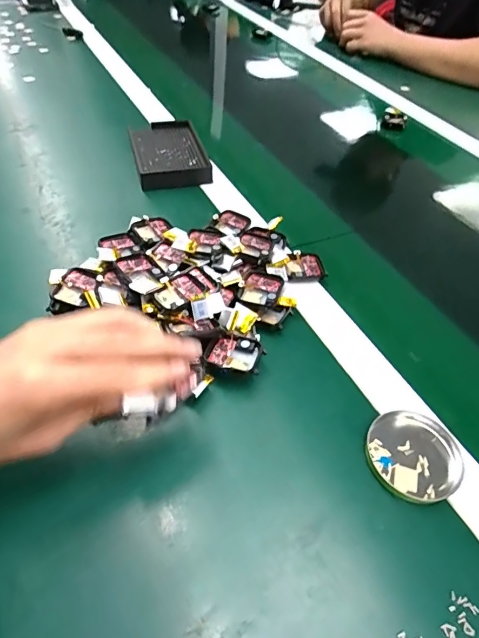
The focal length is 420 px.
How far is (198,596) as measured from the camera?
245 millimetres

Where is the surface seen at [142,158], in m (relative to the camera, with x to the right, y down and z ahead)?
(-0.125, -0.206, 0.540)

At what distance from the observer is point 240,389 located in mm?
344

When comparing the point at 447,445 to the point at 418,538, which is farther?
the point at 447,445

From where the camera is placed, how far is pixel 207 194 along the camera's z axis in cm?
54.3

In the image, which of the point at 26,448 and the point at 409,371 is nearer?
the point at 26,448

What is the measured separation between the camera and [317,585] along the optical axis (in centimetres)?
25.2

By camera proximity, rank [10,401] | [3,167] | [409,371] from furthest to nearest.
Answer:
1. [3,167]
2. [409,371]
3. [10,401]

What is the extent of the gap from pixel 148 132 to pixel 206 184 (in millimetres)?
135

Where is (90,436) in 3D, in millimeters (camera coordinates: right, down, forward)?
(-108, 86, 306)

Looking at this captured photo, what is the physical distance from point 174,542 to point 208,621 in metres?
0.046

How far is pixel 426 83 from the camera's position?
0.951 m

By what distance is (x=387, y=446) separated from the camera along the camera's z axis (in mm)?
313

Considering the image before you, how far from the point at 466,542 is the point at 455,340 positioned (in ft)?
0.713

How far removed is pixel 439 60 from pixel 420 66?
1.52 inches

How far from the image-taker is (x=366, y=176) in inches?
50.89

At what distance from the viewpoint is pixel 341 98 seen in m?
2.269

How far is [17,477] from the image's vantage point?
0.282 meters

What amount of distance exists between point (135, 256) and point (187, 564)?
0.851 feet

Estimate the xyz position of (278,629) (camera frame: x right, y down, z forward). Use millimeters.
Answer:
(22, 175, 237)

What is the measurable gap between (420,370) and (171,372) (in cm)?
31.1

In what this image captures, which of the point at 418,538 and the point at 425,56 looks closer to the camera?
the point at 418,538

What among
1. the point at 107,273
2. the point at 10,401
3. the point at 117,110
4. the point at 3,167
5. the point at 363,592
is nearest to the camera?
the point at 10,401
